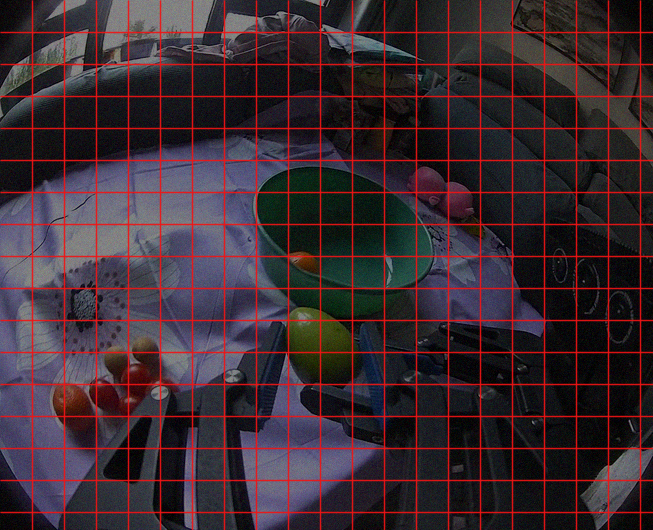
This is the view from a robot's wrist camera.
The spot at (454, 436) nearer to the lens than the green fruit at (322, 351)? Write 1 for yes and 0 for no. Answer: 1
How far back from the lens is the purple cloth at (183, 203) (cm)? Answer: ~30.8 cm
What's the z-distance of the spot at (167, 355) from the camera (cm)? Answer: ~18.0 cm
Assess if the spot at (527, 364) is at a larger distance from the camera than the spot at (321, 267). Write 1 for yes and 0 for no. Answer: 0
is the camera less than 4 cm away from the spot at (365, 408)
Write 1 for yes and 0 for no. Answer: 0
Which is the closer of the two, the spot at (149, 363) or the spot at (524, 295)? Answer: the spot at (149, 363)
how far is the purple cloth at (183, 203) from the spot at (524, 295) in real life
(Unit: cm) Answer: ~76.6 cm
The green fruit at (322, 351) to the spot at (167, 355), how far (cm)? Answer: ~16.7 cm
